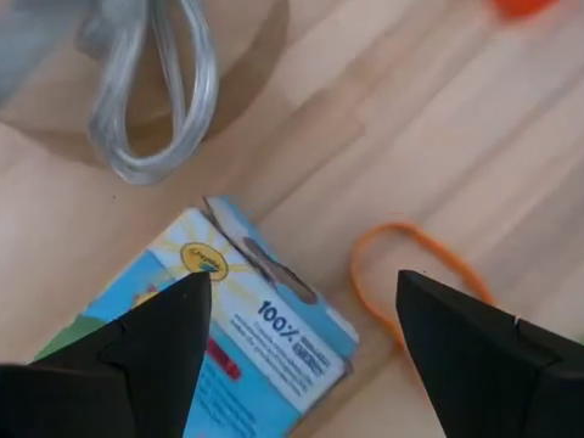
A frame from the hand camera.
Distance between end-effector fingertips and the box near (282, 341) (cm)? 2.2
